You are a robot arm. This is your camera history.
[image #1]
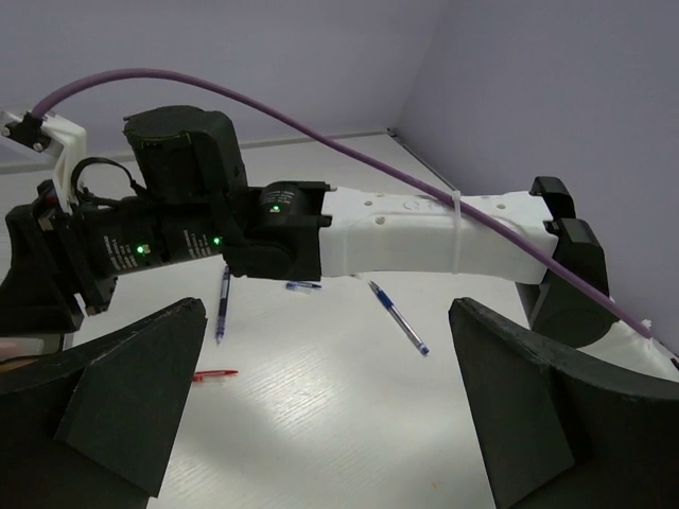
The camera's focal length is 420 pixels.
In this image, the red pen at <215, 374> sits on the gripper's left.
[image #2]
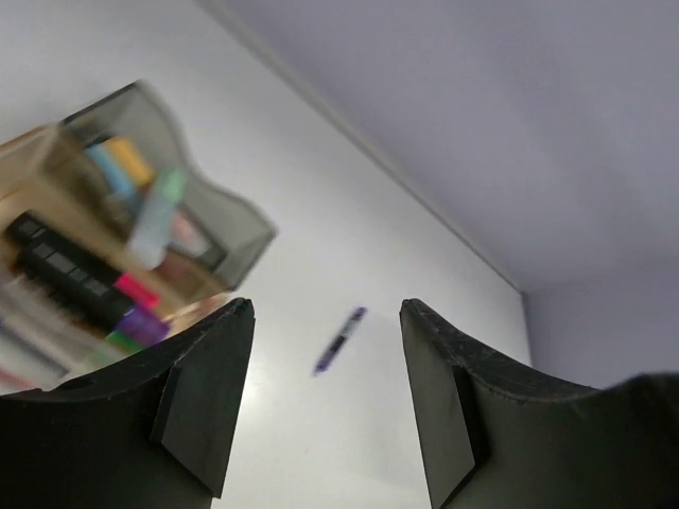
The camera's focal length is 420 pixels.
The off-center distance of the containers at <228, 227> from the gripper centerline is 10cm to the left.
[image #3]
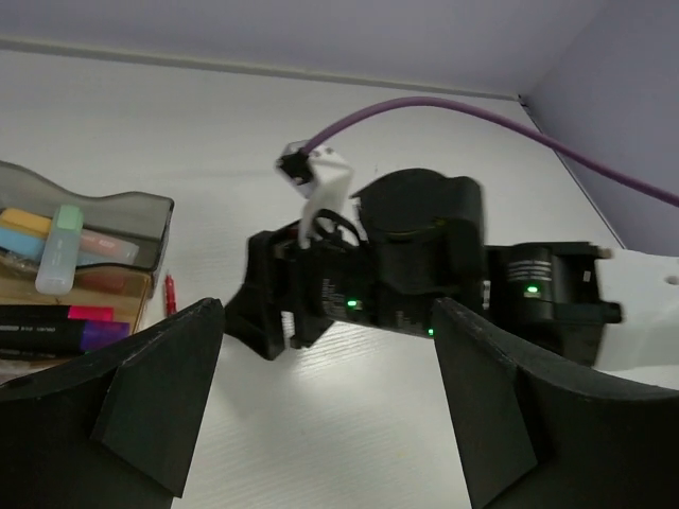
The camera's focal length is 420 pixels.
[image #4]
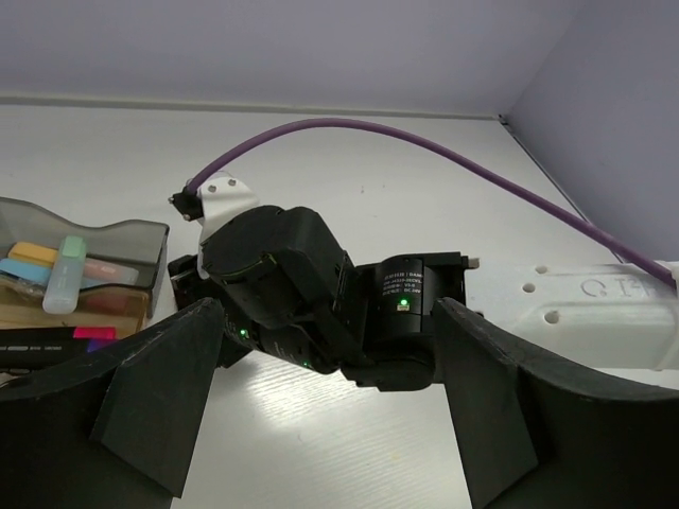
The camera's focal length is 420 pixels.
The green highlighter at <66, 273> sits 32cm from the gripper's fingertips.
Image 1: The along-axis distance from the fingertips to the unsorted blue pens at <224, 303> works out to 20cm.
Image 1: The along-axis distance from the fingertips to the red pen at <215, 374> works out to 11cm.
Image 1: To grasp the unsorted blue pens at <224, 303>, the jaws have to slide left.
